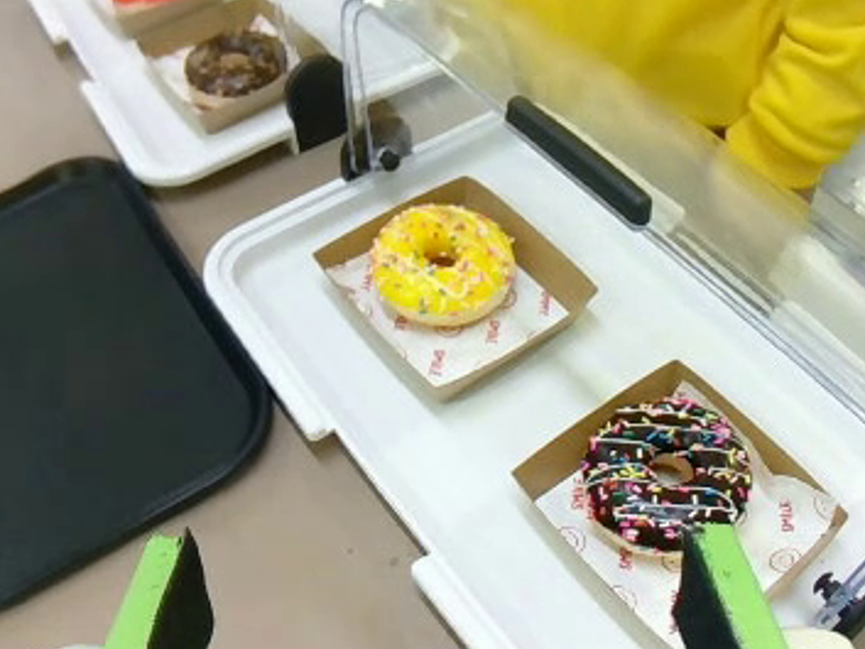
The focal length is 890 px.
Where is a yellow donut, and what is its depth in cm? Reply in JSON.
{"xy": [444, 265], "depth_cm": 59.2}
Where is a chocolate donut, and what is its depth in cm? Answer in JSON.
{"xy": [238, 62], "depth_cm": 77.1}
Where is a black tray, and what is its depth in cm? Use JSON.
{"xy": [60, 393], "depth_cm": 56.9}
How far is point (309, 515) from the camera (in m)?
0.511
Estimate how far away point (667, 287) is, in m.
0.597
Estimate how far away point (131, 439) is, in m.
0.551
